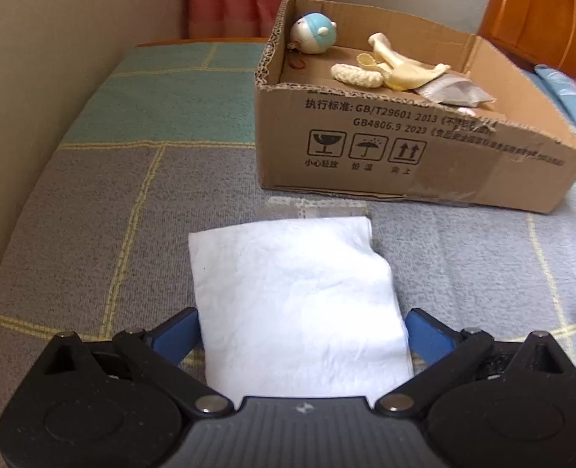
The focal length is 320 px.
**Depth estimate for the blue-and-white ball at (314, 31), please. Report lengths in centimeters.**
Roughly 27.3 cm.

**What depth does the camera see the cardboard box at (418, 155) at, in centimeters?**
Roughly 17.4 cm.

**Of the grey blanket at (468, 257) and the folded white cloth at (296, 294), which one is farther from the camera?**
The grey blanket.

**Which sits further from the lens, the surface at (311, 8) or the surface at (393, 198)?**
The surface at (311, 8).

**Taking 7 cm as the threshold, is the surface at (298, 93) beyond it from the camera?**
Yes.

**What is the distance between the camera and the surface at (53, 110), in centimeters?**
Roughly 22.3 cm.

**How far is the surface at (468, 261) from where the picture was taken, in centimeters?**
Roughly 18.7 cm.

